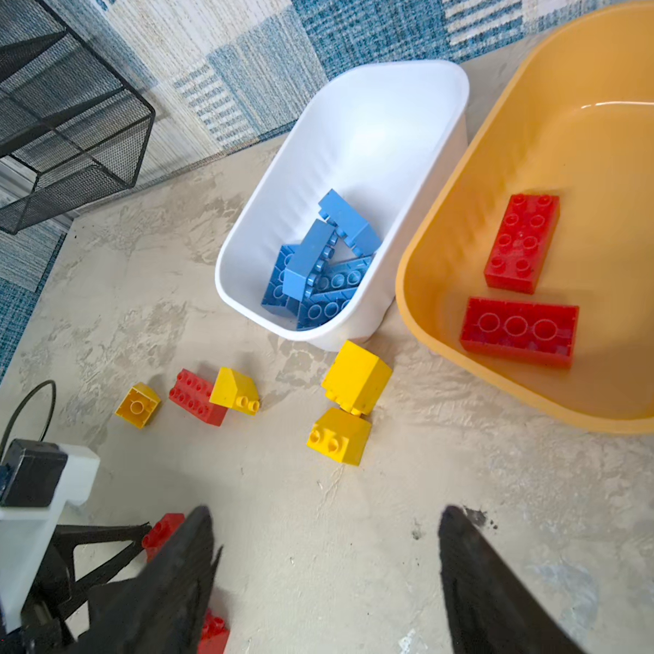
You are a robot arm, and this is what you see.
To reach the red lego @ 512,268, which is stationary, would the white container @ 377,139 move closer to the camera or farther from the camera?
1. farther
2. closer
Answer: 2.
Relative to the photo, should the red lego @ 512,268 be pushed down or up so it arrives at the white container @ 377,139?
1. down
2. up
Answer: 2.
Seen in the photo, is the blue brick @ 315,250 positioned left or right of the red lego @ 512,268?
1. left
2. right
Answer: 1.
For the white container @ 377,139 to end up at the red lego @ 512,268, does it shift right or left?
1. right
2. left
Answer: 1.
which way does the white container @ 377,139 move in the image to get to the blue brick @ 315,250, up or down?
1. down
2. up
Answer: 1.
